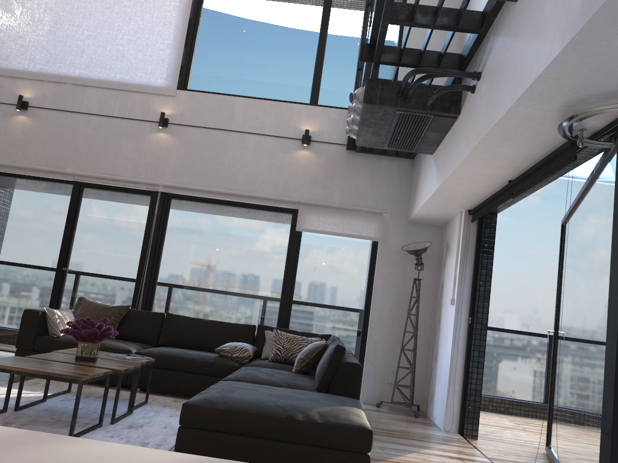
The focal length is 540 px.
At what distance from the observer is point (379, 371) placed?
5873mm

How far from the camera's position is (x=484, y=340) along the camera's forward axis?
4.92m

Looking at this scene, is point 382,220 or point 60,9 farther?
point 60,9

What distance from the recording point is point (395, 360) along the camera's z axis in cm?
588

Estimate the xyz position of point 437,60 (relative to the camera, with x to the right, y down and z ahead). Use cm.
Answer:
(96, -133, 398)

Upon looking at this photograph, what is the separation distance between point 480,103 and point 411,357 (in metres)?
3.10

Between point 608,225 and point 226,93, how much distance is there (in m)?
4.70

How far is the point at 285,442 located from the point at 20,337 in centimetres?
323

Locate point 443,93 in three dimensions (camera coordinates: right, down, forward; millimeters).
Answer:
(1000, -1088, 3968)

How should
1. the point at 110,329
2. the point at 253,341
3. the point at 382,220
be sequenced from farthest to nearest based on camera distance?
1. the point at 382,220
2. the point at 253,341
3. the point at 110,329

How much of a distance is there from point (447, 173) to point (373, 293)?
220 centimetres

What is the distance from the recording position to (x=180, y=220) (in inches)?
246

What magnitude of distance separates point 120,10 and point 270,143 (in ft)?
8.28

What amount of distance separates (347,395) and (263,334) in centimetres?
191

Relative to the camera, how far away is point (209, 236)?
6.22 meters

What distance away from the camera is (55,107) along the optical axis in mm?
6406

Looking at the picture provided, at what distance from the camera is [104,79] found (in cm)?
643

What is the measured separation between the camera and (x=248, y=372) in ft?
13.3

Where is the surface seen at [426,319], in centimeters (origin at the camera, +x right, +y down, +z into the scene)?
(130, 88, 594)

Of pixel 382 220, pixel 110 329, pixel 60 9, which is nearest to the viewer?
pixel 110 329

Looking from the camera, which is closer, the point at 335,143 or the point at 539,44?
the point at 539,44

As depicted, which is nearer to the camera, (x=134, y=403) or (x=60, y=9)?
(x=134, y=403)

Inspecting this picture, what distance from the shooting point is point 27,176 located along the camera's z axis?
20.8 feet
